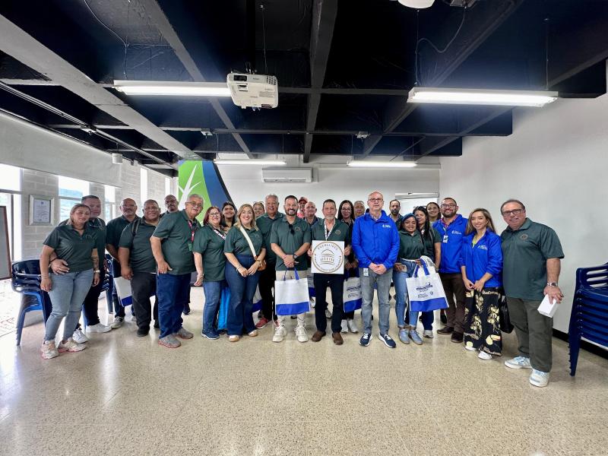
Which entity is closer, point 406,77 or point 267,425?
point 267,425

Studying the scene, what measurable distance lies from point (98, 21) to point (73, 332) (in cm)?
352

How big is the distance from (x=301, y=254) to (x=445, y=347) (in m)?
2.07

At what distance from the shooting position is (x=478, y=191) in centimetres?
555

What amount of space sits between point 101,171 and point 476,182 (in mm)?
8406

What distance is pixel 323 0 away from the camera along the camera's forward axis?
6.48ft

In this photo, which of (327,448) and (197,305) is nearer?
(327,448)

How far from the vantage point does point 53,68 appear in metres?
2.79

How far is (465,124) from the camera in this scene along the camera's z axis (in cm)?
449

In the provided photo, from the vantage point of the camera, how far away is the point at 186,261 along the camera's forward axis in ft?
10.6

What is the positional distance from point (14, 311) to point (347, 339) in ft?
17.7

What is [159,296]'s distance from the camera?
322 centimetres

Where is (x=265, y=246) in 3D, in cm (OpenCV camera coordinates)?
(-52, 25, 357)

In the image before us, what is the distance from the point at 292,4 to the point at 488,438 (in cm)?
402

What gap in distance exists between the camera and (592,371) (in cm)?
268

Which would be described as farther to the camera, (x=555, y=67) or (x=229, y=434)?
(x=555, y=67)

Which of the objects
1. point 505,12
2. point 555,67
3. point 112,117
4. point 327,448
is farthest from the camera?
point 112,117

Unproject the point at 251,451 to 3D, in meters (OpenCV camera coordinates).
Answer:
(-0.35, 1.48, 1.74)

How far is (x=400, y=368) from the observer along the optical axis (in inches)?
106

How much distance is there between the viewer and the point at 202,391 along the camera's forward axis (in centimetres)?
235

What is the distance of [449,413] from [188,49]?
3942mm

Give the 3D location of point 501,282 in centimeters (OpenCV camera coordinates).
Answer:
(214, 59, 284)

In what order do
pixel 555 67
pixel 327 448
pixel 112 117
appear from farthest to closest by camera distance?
pixel 112 117
pixel 555 67
pixel 327 448
